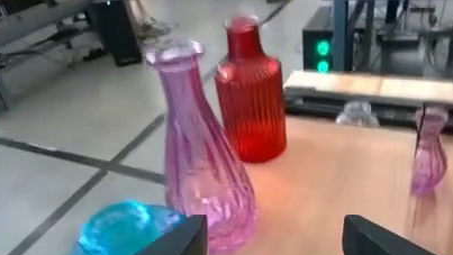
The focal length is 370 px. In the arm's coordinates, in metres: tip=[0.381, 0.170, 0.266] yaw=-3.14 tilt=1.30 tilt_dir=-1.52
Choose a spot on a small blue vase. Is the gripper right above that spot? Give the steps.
Small blue vase: pixel (130, 222)
Going straight down, the gripper lands: below the image
Error right in the image ≈ -0.071 m
Error up in the image ≈ 0.047 m
Image right, in the arm's axes = (cos(yaw), sin(yaw)) = (cos(-3.14), sin(-3.14)) = (-1.000, -0.002)
Image up, in the arm's axes = (-sin(yaw), cos(yaw)) = (0.002, -1.000)
Move = error right * image right + error up * image up = -0.071 * (-1.000, -0.002) + 0.047 * (0.002, -1.000) = (0.071, -0.047) m
Goal = tip + move = (0.381, 0.170) + (0.071, -0.047) = (0.452, 0.123) m
Length of the move = sqrt(0.071^2 + (-0.047)^2) = 0.085 m
Lined up (within 0.02 m)? 0.085 >= 0.02, so no
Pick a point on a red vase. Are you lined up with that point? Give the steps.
Red vase: pixel (248, 76)
Going straight down, the gripper lands: below the image
Error right in the image ≈ -0.015 m
Error up in the image ≈ 0.213 m
Image right, in the arm's axes = (cos(yaw), sin(yaw)) = (cos(-3.14), sin(-3.14)) = (-1.000, -0.002)
Image up, in the arm's axes = (-sin(yaw), cos(yaw)) = (0.002, -1.000)
Move = error right * image right + error up * image up = -0.015 * (-1.000, -0.002) + 0.213 * (0.002, -1.000) = (0.015, -0.213) m
Goal = tip + move = (0.381, 0.170) + (0.015, -0.213) = (0.396, -0.043) m
Length of the move = sqrt(0.015^2 + (-0.213)^2) = 0.214 m
Lined up (within 0.02 m)? 0.214 >= 0.02, so no
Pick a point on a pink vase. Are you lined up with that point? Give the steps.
Pink vase: pixel (208, 187)
Going straight down, the gripper lands: below the image
Error right in the image ≈ -0.049 m
Error up in the image ≈ 0.119 m
Image right, in the arm's axes = (cos(yaw), sin(yaw)) = (cos(-3.14), sin(-3.14)) = (-1.000, -0.002)
Image up, in the arm's axes = (-sin(yaw), cos(yaw)) = (0.002, -1.000)
Move = error right * image right + error up * image up = -0.049 * (-1.000, -0.002) + 0.119 * (0.002, -1.000) = (0.049, -0.119) m
Goal = tip + move = (0.381, 0.170) + (0.049, -0.119) = (0.430, 0.051) m
Length of the move = sqrt(0.049^2 + (-0.119)^2) = 0.129 m
Lined up (within 0.02 m)? 0.129 >= 0.02, so no
